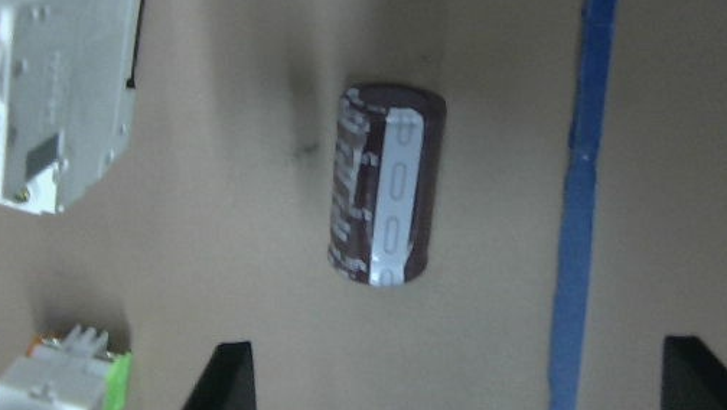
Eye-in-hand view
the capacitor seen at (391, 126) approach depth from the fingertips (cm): 1.7
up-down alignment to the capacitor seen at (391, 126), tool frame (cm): up: 5.3
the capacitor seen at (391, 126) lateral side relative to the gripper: left
